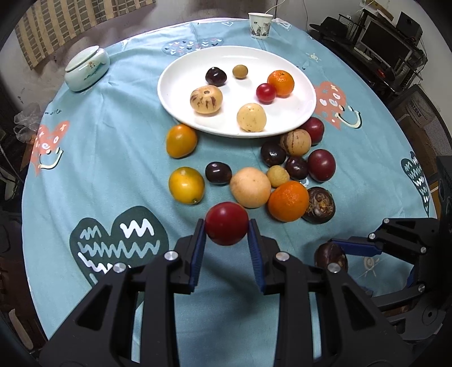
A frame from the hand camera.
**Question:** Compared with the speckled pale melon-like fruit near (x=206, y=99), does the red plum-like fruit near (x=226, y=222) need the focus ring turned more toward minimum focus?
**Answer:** yes

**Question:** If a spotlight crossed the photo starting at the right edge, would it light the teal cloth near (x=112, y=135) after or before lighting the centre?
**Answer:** after

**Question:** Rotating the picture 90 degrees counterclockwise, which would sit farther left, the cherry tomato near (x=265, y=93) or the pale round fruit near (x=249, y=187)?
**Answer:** the cherry tomato

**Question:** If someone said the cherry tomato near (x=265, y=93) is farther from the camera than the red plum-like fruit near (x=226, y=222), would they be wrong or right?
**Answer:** right

